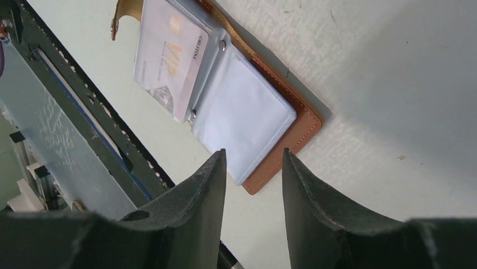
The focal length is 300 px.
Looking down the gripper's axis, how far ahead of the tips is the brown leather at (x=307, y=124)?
~25 millimetres
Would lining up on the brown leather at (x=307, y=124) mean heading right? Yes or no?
Yes
